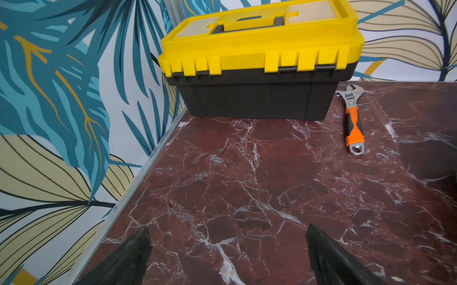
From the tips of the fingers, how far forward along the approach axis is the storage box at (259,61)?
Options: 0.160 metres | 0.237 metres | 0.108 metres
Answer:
0.237 metres
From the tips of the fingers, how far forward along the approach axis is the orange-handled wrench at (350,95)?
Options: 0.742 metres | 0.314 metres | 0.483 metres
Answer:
0.314 metres
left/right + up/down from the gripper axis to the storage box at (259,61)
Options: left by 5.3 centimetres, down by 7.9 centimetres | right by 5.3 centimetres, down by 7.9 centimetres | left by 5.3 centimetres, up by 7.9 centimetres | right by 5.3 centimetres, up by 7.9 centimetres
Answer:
right by 5.3 centimetres, up by 7.9 centimetres
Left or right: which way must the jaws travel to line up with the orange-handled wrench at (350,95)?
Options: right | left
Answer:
right
